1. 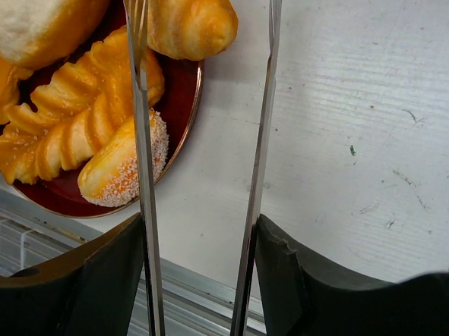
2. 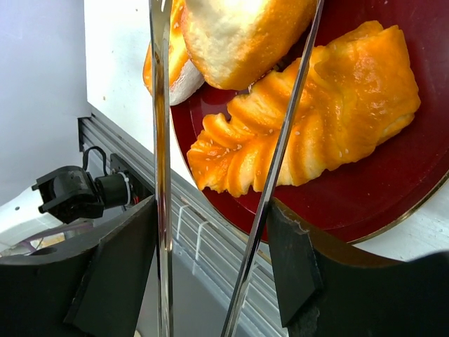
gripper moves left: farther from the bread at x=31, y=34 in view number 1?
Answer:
no
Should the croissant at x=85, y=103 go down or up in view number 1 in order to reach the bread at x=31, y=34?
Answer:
up
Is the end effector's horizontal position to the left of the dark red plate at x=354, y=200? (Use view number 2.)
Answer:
yes
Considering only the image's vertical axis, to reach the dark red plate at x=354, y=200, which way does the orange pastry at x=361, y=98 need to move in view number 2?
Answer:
down
